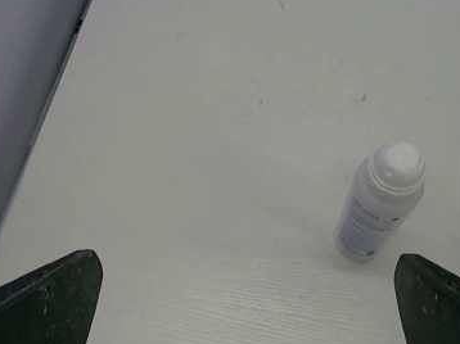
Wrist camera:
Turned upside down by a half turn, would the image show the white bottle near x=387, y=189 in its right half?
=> no
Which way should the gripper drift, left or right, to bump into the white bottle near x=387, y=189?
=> right
